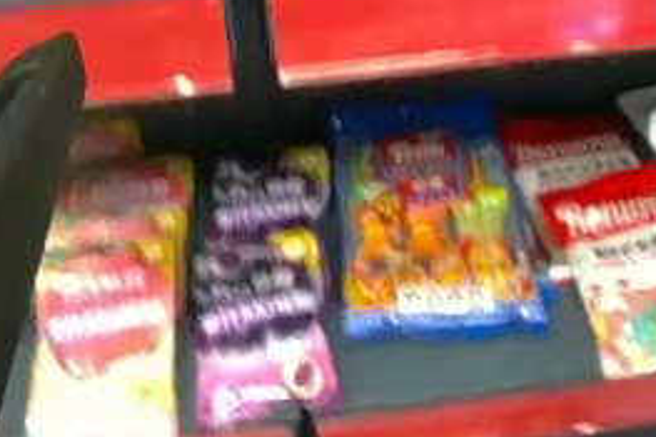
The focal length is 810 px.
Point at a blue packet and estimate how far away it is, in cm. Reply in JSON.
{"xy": [440, 268], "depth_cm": 66.1}
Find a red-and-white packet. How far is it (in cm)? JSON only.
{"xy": [624, 223], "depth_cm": 67.7}
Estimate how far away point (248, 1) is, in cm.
33.6
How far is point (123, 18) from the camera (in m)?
0.320
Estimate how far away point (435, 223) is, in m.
0.692
